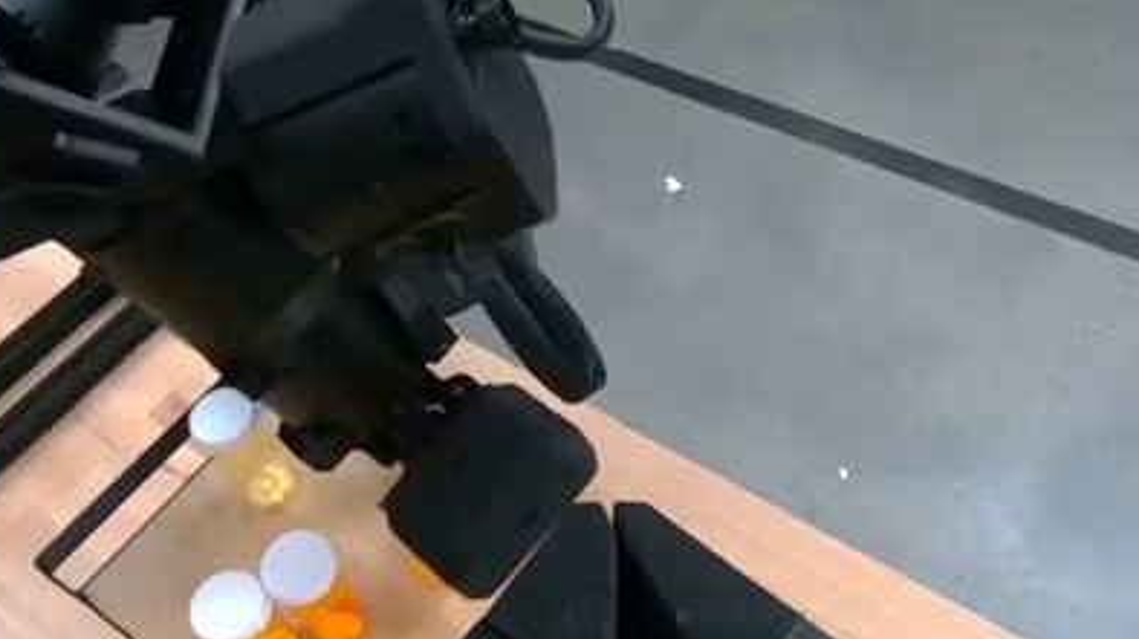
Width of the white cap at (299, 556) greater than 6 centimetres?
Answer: no
